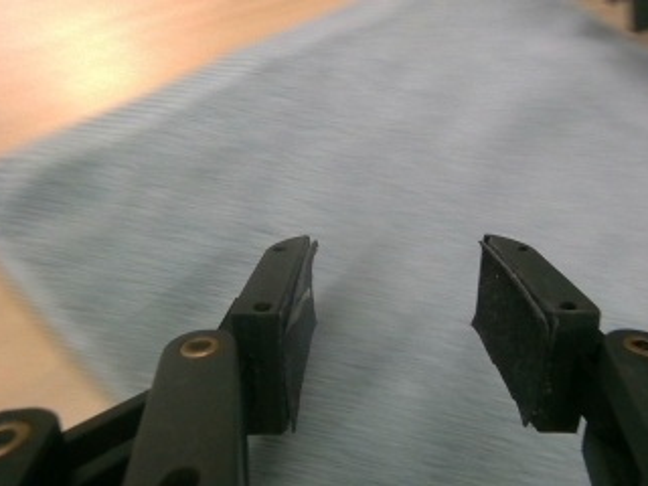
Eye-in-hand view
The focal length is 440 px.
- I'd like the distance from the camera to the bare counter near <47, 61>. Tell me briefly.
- Approximately 18.8 cm.
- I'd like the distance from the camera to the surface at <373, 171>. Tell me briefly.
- Approximately 18.6 cm.
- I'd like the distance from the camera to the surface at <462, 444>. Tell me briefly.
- Approximately 13.0 cm.
